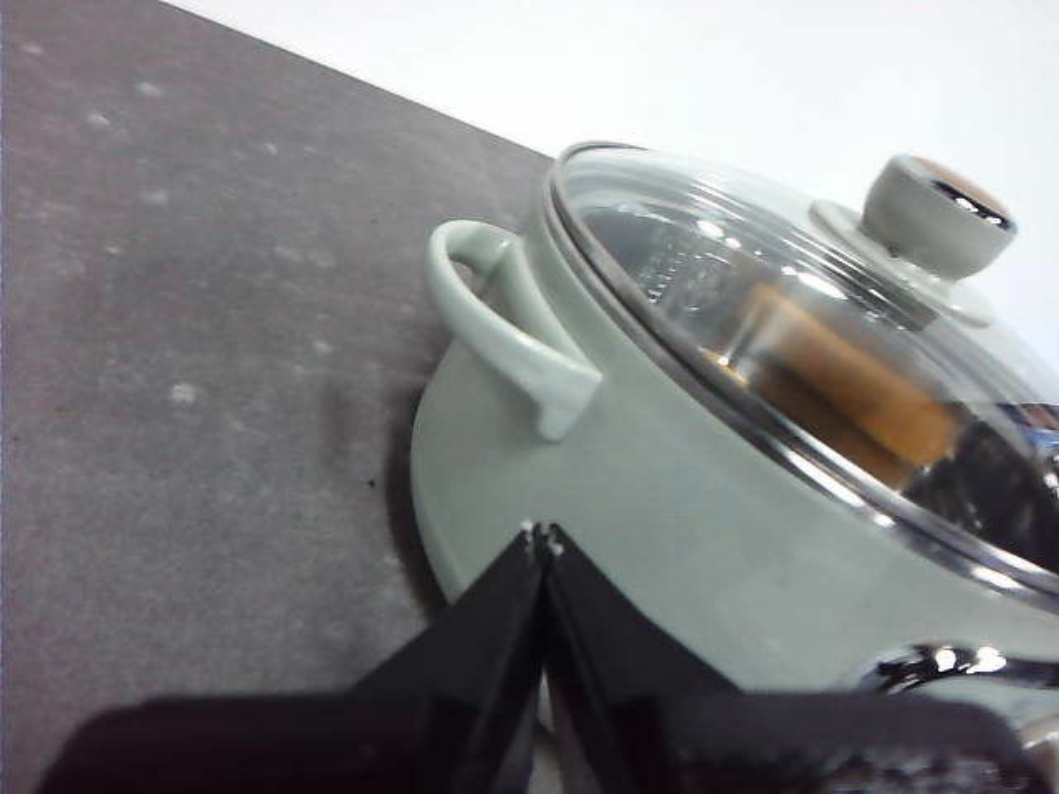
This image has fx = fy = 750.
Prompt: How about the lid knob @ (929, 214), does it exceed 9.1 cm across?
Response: no

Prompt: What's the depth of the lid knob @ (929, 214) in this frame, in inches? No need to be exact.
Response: 9 in or so.

